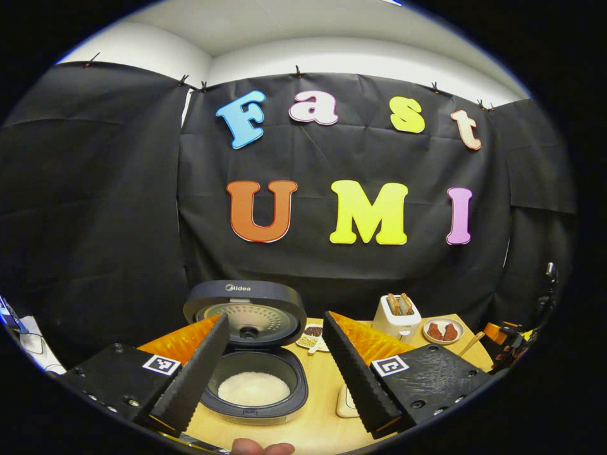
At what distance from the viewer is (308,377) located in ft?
1.330

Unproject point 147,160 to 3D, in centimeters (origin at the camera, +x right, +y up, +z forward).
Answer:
(-66.0, 33.8, 63.1)

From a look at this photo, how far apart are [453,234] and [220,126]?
1.233m

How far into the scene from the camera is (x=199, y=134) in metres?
0.809

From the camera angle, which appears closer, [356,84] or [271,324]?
[271,324]

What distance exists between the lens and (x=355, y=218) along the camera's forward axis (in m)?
0.807

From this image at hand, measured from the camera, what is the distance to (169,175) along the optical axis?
755 mm

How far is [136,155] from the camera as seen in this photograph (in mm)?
572

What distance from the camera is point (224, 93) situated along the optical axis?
0.773 meters

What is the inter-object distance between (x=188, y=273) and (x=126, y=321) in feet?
1.492

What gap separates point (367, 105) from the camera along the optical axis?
72.6 centimetres

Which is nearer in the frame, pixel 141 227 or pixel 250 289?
pixel 250 289

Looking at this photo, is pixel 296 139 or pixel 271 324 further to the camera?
pixel 296 139

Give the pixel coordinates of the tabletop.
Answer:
(317, 430)

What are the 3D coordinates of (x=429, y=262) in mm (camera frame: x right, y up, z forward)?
(563, -172, 762)

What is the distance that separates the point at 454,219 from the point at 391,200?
0.328 meters

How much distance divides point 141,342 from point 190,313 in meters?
0.791

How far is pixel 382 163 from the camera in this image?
0.767 m

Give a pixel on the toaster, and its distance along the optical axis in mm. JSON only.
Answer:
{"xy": [398, 316], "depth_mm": 509}
